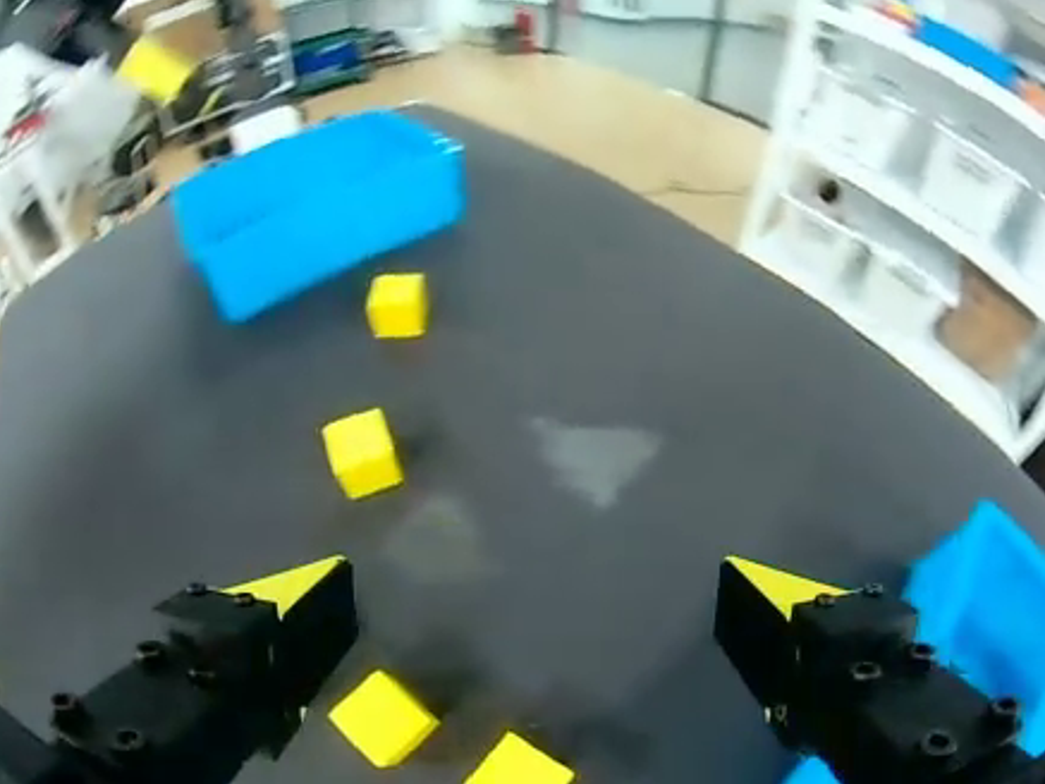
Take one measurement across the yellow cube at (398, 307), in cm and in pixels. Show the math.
Actual size ≈ 4.3 cm
Edge pixels: (398, 273), (398, 338)
Apparent size = 338 - 273 = 65 px
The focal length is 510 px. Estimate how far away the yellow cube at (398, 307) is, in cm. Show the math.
Distance = focal length · actual size / apparent size = 510 · 4.3 / 65 = 33.7 cm
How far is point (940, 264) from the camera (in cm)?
109.9
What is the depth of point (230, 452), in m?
0.26
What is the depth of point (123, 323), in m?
0.32
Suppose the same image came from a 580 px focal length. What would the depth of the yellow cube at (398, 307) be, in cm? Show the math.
Distance = focal length · actual size / apparent size = 580 · 4.3 / 65 = 38.4 cm
